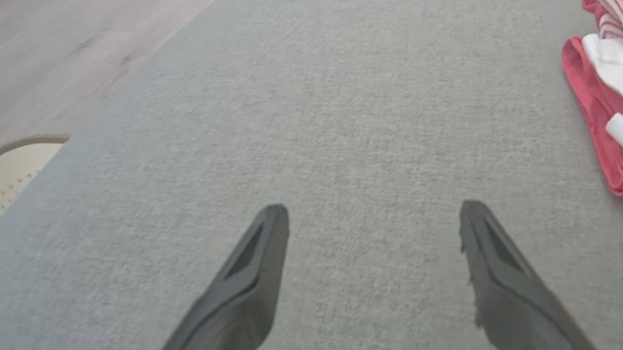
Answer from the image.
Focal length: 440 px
Tell me how far into the scene the surface at (413,334) sits, measured from the camera. I need it in metres.
Answer: Somewhere near 0.153m.
Give the depth of the surface at (56,119) relative to the camera. I need it in metres.
Answer: Roughly 0.971m.
Does the surface at (282,195) sit beyond the 0.08m mark from the camera? Return a boolean.
Answer: true
